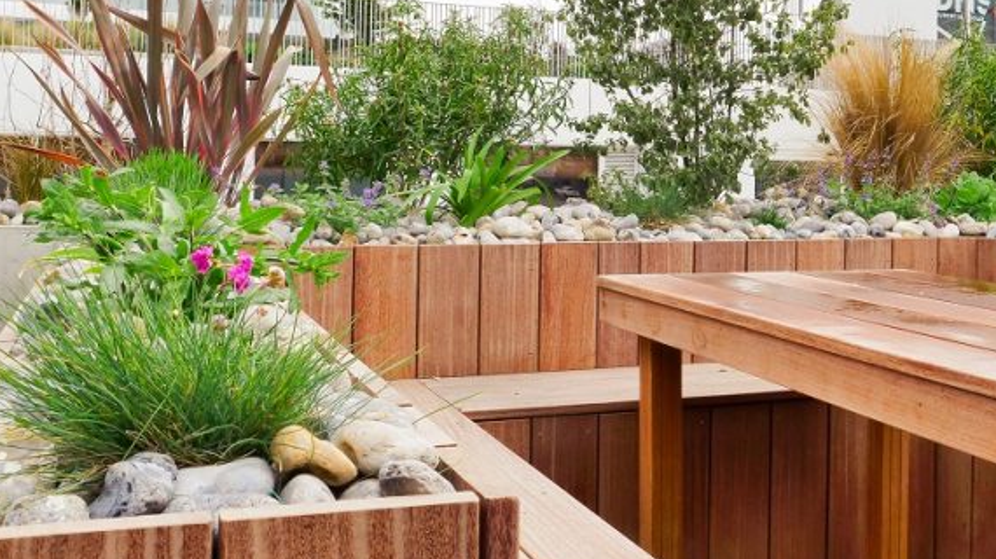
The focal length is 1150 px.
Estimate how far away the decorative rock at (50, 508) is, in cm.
96.4
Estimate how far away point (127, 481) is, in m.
0.981
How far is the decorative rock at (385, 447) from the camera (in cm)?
111.6
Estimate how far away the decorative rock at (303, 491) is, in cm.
102.4
